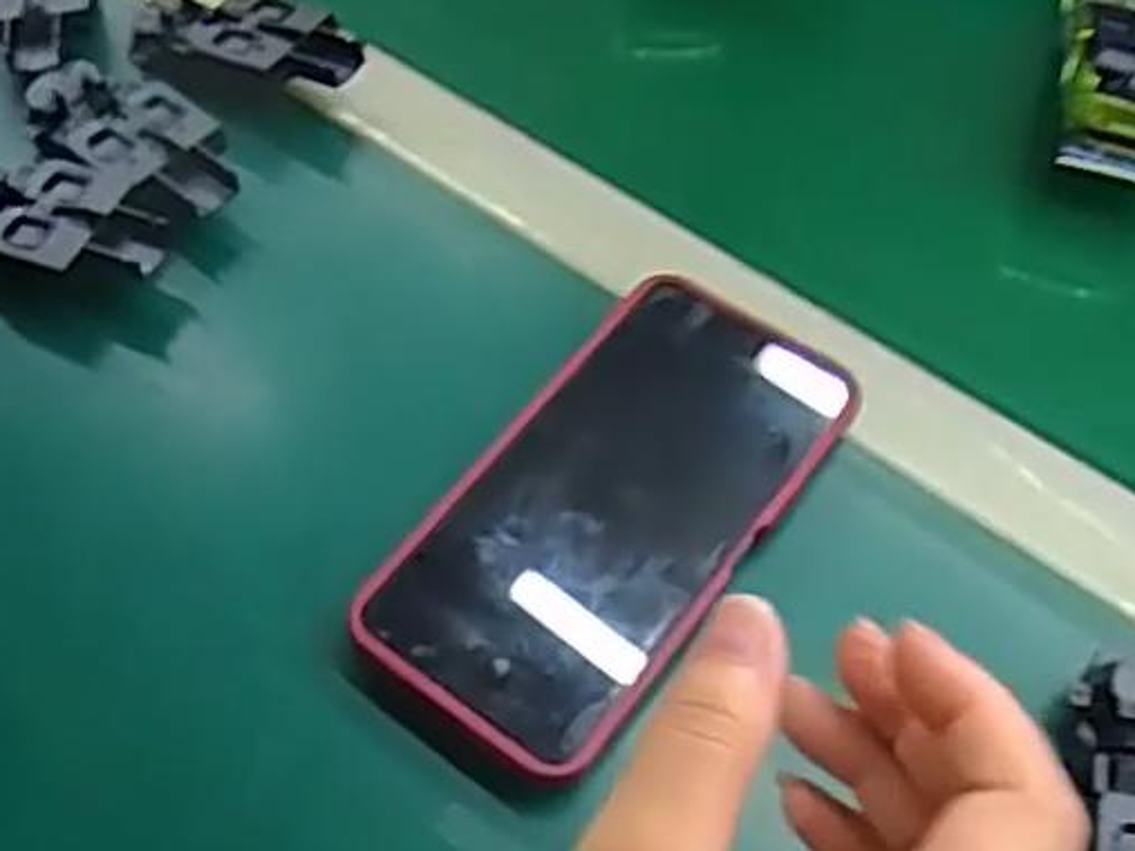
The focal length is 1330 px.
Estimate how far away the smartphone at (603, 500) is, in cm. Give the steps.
Edge pixels: (756, 318), (443, 725)
Actual size across the view ≈ 15.5 cm
Apparent size = √((756 - 443)² + (725 - 318)²) = 513 px
Distance = focal length × actual size / apparent size = 1330 × 15.5 / 513 = 40.2 cm
